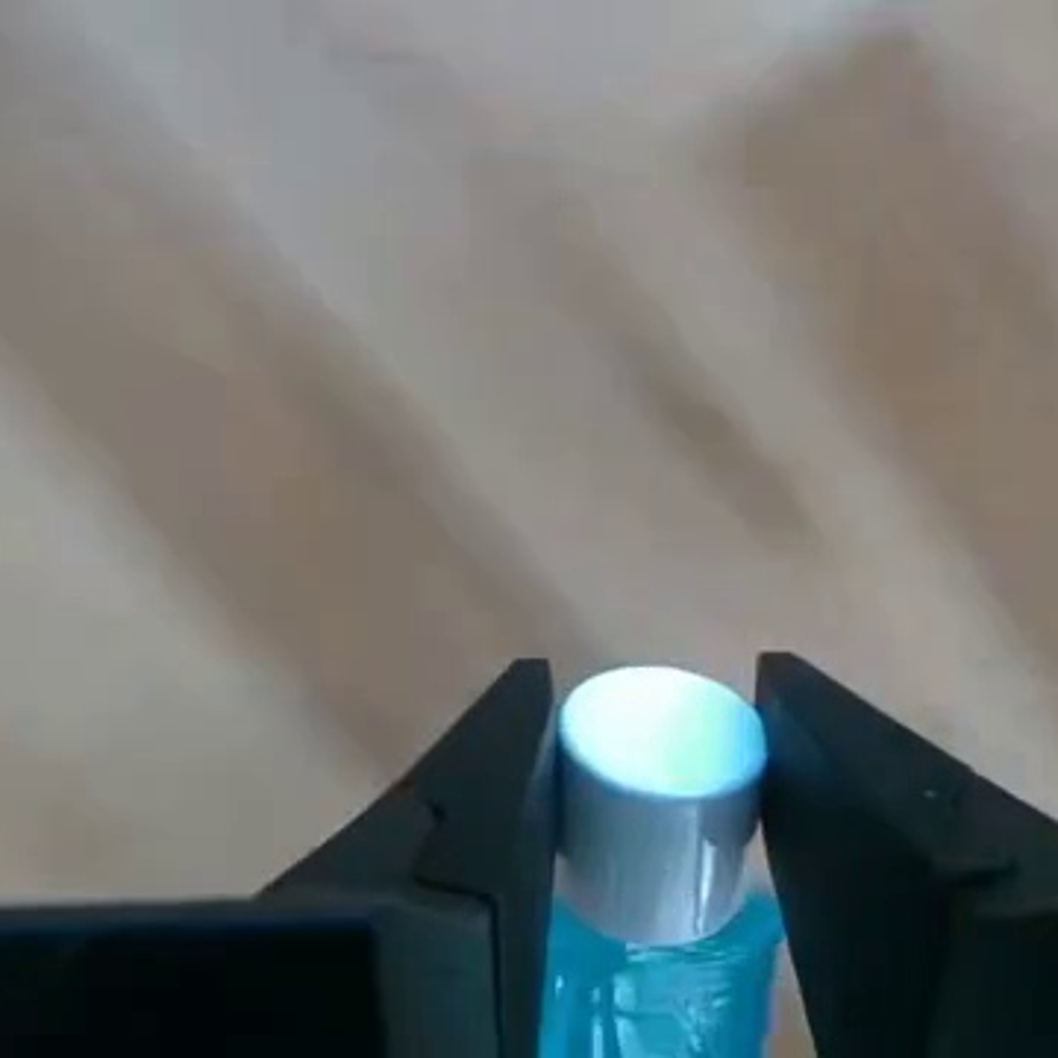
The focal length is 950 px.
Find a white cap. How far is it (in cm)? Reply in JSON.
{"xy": [662, 733], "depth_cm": 9.2}
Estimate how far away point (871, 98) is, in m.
0.12
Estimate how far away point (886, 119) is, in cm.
12.1
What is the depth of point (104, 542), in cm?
13.9
